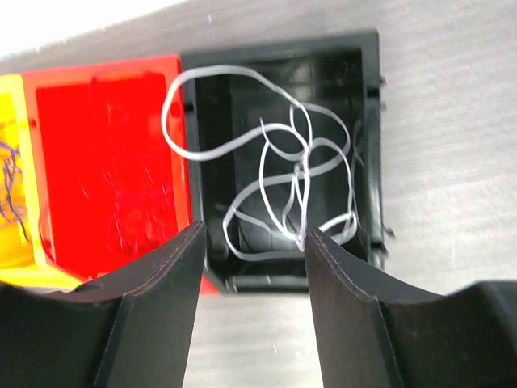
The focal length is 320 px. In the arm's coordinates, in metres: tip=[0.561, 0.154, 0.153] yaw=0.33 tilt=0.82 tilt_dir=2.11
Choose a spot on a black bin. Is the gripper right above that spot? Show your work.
Black bin: at (331, 72)
Spot straight below the gripper: (287, 204)
Offset right in the image ≈ 0.034 m
Offset up in the image ≈ 0.099 m
Image right, in the arm's axes = (cos(yaw), sin(yaw)) = (cos(0.33), sin(0.33)) = (0.946, 0.324)
Image up, in the arm's axes = (-sin(yaw), cos(yaw)) = (-0.324, 0.946)
Move = offset right × image right + offset up × image up = 0.034 × (0.946, 0.324) + 0.099 × (-0.324, 0.946) = (0.000, 0.105) m
Goal = tip + move = (0.561, 0.154) + (0.000, 0.105) = (0.561, 0.259) m
Distance to move = √(0.000² + 0.105²) = 0.105 m
Lined up (within 0.02 m)? 0.105 ≥ 0.02, so no
